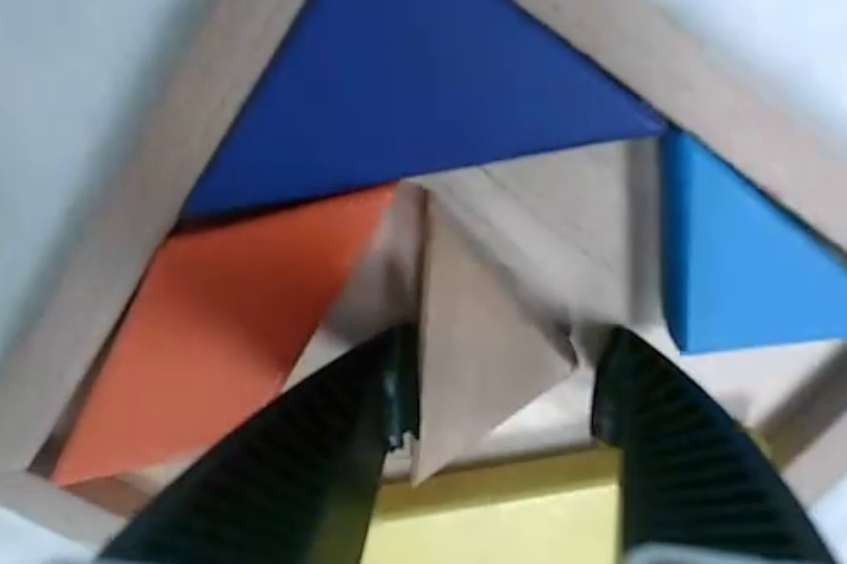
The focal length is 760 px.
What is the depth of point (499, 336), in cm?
12.1
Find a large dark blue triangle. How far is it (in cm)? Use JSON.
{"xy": [403, 75], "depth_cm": 10.3}
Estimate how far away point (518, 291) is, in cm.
12.1
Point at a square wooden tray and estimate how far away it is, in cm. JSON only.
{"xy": [114, 245], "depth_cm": 11.3}
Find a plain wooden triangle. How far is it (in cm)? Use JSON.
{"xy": [479, 328], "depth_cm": 12.1}
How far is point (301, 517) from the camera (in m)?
0.088
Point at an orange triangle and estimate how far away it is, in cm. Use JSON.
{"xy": [225, 328], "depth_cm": 11.7}
